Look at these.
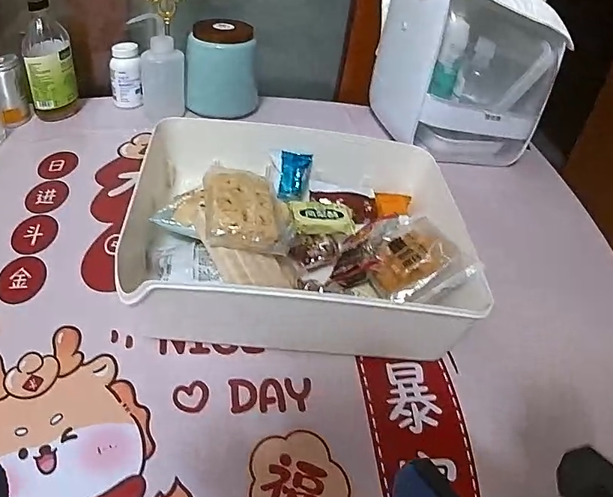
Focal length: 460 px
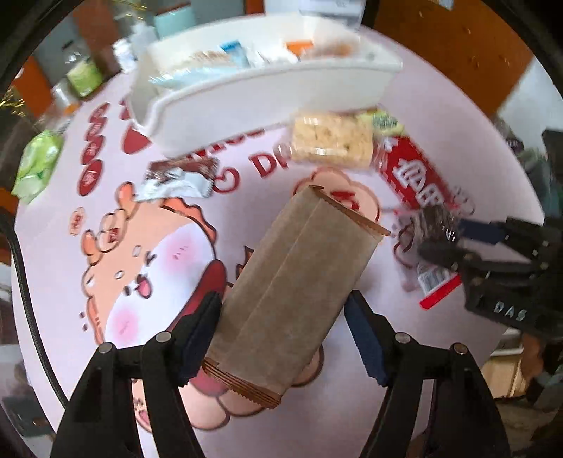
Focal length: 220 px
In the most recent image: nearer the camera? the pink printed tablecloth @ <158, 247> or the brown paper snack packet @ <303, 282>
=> Should be the brown paper snack packet.
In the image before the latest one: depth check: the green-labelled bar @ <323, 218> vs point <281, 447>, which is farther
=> The green-labelled bar @ <323, 218>, I'd say.
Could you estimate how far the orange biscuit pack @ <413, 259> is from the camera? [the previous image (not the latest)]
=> It's roughly 412 mm from the lens.
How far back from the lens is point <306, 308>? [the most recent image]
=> 87 mm.
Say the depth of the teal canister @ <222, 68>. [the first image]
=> 596 mm from the camera.
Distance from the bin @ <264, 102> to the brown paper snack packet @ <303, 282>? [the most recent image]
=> It comes to 178 mm.
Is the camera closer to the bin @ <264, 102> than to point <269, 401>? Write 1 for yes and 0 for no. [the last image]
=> 0
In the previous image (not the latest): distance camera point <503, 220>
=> 616 mm.
